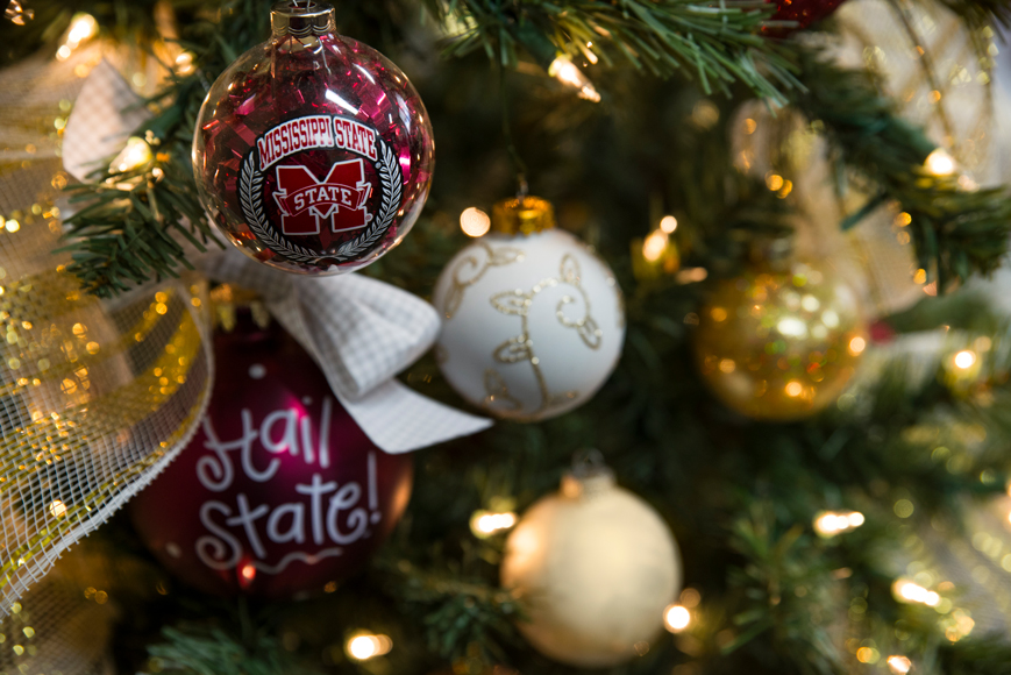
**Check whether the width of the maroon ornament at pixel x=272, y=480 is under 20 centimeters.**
yes

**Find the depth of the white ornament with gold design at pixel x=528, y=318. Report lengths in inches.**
12.8 inches

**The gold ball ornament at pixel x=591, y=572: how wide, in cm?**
7.2 centimeters

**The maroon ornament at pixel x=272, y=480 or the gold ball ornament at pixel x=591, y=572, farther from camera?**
the gold ball ornament

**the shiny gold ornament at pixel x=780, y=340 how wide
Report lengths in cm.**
6.8 centimeters

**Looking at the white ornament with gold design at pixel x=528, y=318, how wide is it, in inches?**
2.5 inches

